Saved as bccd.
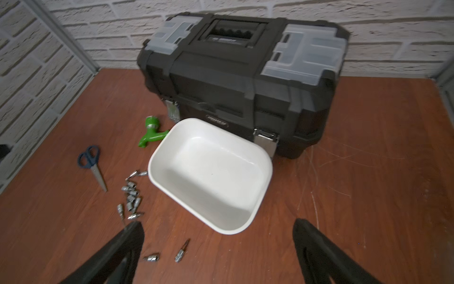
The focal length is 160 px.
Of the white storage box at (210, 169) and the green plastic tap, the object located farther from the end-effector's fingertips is the green plastic tap.
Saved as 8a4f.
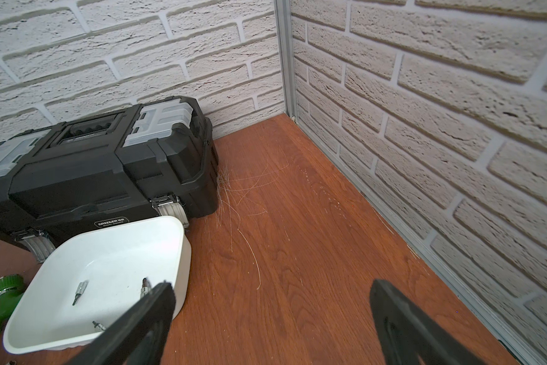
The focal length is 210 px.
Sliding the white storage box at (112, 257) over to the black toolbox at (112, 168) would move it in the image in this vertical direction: up.
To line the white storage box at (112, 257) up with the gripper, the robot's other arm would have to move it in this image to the right.
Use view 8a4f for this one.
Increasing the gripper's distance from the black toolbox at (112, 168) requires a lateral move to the right.
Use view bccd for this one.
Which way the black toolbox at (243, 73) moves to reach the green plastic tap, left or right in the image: left.
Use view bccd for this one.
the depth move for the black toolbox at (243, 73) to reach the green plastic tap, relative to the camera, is farther
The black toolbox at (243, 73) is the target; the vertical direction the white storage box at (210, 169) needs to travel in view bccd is up.
